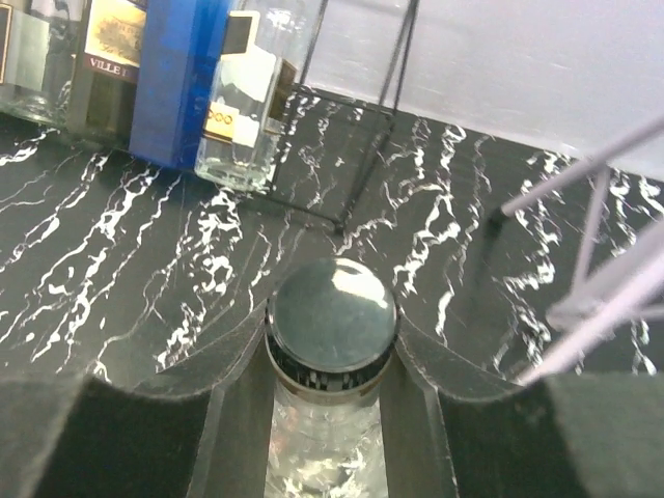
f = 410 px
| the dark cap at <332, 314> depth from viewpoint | 11.2 centimetres. |
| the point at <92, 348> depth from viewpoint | 35.1 centimetres. |
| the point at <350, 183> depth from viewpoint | 48.4 centimetres. |
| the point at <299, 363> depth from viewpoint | 10.6 centimetres. |
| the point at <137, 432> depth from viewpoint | 4.4 centimetres. |
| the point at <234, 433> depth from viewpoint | 7.3 centimetres. |
